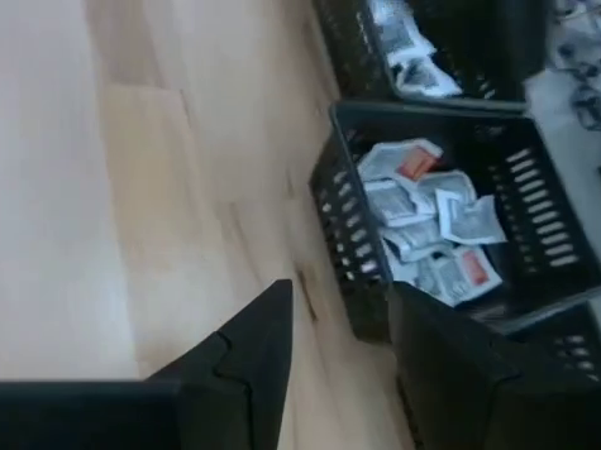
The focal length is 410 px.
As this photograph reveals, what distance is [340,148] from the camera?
18.0cm

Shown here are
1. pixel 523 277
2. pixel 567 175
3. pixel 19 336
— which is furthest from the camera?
pixel 567 175

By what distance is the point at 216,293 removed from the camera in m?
0.18

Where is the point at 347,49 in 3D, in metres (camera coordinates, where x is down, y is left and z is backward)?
(-0.099, -0.027, -0.234)

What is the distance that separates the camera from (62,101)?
17.4cm

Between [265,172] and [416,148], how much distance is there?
85 millimetres

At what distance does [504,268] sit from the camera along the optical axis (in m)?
0.26

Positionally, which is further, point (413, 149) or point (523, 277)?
point (523, 277)

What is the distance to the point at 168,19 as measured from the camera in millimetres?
213

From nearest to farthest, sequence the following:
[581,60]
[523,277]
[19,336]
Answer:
[19,336], [523,277], [581,60]

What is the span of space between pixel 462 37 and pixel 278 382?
26.9 cm

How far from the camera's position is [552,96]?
2.08m

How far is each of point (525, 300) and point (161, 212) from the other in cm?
19.8

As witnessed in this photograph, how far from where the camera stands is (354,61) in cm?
22.7

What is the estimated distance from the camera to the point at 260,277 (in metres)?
0.19

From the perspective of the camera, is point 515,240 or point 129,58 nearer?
point 129,58

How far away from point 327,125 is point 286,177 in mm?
47

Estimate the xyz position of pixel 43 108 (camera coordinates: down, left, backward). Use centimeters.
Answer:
(-4.8, 10.6, -17.0)

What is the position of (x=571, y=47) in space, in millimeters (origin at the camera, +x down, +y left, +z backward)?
(-1026, -1563, -2355)

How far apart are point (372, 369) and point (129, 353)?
0.11m

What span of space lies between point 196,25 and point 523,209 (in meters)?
0.22

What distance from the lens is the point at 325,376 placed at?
18.9 centimetres

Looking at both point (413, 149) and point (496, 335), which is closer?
point (496, 335)
